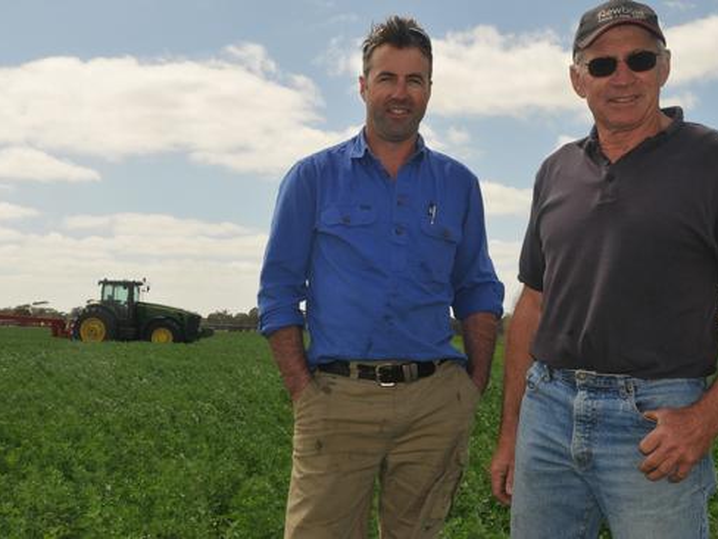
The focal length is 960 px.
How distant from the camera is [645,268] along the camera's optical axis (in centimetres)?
258

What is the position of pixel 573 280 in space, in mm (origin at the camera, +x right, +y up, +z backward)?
(602, -31, -2706)

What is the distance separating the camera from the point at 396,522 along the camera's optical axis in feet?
12.1

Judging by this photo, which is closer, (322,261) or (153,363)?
(322,261)

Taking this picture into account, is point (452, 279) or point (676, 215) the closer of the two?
point (676, 215)

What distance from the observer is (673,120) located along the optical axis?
2.74 meters

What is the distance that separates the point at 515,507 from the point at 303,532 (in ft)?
3.24

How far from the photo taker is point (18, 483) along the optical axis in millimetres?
8261

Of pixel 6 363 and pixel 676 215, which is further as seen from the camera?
pixel 6 363

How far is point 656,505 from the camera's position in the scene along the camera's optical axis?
2.55 metres

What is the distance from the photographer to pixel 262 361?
24.3 metres

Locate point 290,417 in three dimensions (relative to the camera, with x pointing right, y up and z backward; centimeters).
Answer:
(-93, -200, -1292)

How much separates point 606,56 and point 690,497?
4.06 ft

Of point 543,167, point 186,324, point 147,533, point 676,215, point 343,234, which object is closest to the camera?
point 676,215

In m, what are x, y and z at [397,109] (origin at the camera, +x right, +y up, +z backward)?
(0.15, 0.60, -3.62)

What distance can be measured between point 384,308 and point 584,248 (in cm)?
104

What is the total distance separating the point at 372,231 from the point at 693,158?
1.34 metres

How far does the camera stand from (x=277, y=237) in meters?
3.67

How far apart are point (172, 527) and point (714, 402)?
4944 millimetres

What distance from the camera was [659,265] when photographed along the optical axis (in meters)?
2.58

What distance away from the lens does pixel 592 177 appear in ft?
8.97

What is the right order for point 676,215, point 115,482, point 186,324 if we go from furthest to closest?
point 186,324 > point 115,482 > point 676,215

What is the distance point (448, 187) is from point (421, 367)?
740 mm
